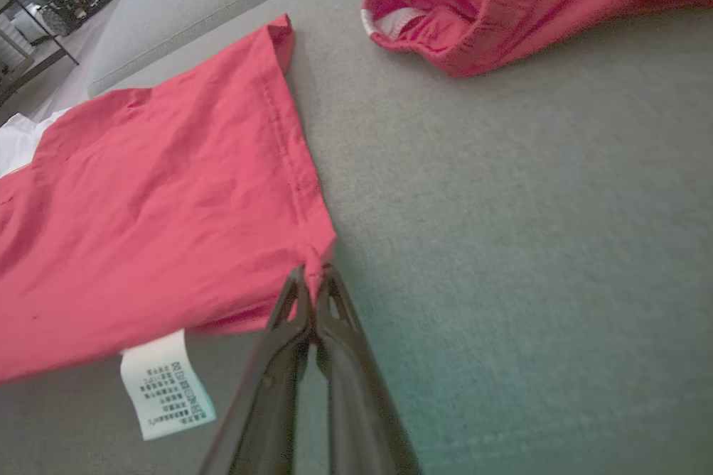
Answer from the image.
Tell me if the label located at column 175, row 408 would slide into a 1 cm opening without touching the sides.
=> No
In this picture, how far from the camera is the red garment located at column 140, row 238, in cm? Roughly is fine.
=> About 22 cm
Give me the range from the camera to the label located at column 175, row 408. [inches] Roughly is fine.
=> About 5 in
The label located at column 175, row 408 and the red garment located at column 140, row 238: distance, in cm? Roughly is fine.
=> About 13 cm
